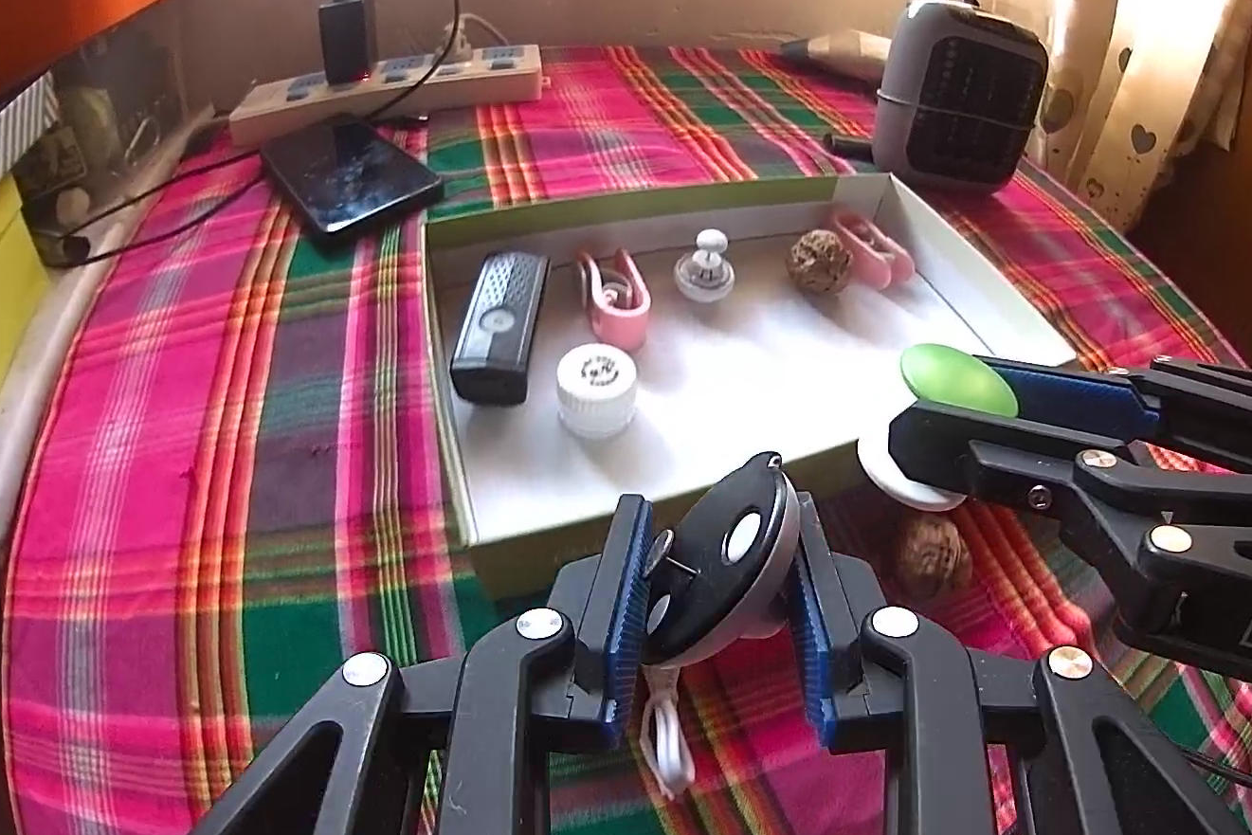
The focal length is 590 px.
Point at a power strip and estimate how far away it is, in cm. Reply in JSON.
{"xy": [382, 87], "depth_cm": 34.0}
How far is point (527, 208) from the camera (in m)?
0.23
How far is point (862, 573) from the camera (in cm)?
9.2
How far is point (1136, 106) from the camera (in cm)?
69.7
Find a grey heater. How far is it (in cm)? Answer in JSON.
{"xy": [960, 98], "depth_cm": 32.6}
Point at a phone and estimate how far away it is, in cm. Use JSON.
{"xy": [349, 184], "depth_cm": 27.1}
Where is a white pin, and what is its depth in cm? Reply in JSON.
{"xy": [705, 273], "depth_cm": 24.3}
